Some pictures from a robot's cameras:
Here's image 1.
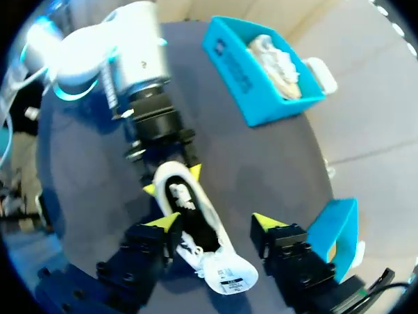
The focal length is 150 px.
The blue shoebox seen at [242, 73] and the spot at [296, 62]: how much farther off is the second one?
I'd say 61 mm.
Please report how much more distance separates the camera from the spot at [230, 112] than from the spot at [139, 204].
Approximately 113 mm.
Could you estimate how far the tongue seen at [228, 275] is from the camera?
Estimated at 173 mm.
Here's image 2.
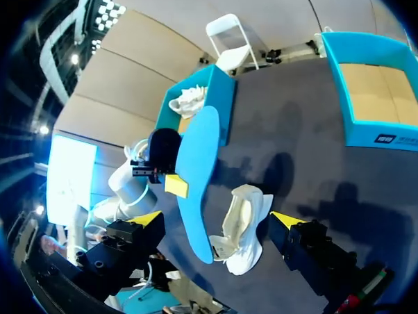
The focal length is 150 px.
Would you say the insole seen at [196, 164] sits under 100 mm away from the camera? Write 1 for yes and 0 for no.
0
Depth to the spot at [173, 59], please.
The camera is 2138 mm from the spot at [173, 59].
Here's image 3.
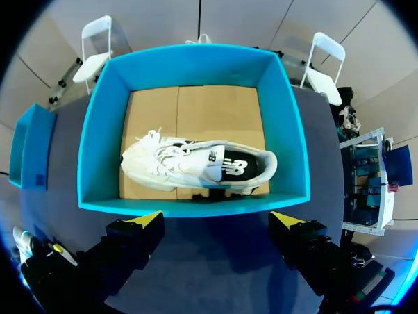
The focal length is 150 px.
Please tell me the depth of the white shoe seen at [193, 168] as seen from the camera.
216 mm, roughly.
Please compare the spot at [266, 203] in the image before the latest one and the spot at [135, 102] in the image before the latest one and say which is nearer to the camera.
the spot at [266, 203] in the image before the latest one
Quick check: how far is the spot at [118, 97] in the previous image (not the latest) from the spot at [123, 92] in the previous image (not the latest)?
Roughly 116 mm in a straight line.
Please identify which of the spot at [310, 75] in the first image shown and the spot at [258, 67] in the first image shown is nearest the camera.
It looks like the spot at [258, 67] in the first image shown is nearer.
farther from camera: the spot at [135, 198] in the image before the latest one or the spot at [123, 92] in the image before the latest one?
The spot at [123, 92] in the image before the latest one lies farther out.
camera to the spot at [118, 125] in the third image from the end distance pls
I'd estimate 298 mm.
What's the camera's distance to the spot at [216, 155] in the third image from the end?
Its depth is about 353 mm.
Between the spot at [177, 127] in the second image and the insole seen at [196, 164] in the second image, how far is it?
Looks like 668 mm.
